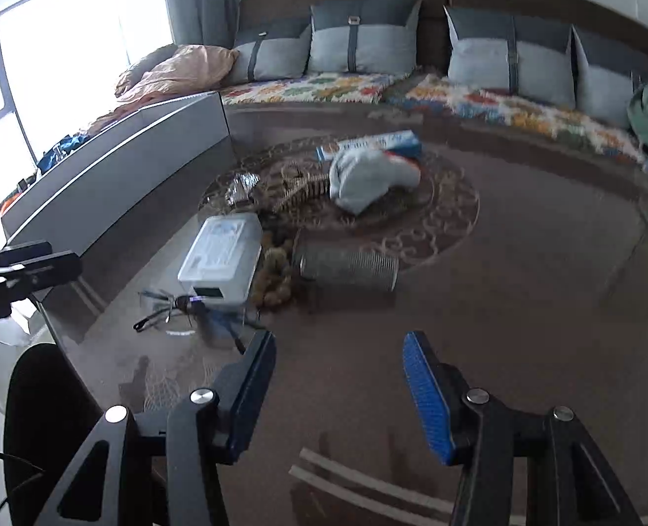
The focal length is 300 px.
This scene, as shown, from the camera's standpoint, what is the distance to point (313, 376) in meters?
0.201

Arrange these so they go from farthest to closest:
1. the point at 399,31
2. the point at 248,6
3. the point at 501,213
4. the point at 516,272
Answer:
the point at 248,6, the point at 399,31, the point at 501,213, the point at 516,272

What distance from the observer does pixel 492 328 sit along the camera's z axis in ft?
0.670

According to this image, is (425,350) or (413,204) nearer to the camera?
(425,350)

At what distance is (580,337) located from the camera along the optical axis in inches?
6.98

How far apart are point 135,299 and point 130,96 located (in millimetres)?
1485

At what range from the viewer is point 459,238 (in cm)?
27.7

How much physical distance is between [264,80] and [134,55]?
141.8cm

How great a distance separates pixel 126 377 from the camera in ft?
0.693

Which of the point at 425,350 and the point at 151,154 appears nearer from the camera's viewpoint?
the point at 425,350

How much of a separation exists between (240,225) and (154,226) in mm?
183

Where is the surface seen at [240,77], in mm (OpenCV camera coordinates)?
(-467, -1013, 1394)

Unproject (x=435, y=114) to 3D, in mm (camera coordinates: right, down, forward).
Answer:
(224, -304, 537)

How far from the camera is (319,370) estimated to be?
0.204 m

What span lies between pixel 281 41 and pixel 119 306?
1554 mm

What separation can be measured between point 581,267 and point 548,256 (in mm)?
42

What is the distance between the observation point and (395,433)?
165 millimetres

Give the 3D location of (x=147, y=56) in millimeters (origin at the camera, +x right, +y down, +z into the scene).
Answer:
(-1062, -1210, 1255)

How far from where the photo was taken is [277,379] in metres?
0.203

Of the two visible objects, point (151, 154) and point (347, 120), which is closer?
point (151, 154)

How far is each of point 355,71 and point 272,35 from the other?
54.7 centimetres

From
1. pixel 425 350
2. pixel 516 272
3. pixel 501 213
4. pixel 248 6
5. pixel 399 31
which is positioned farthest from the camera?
pixel 248 6

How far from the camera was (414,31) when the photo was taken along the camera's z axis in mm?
1037
